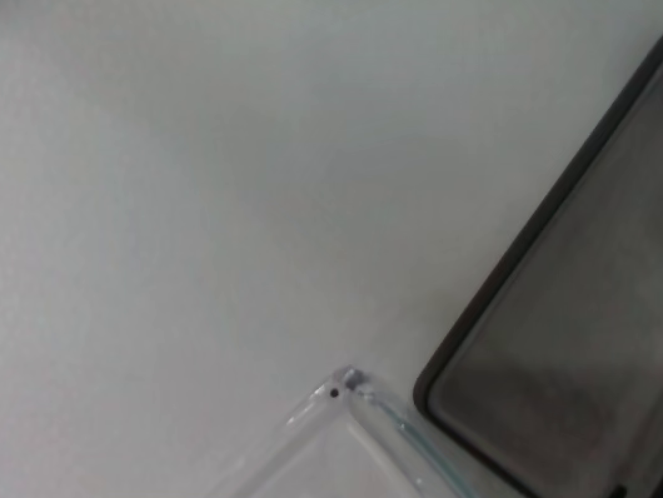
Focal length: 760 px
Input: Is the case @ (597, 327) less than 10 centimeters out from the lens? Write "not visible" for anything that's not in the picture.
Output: Nope.
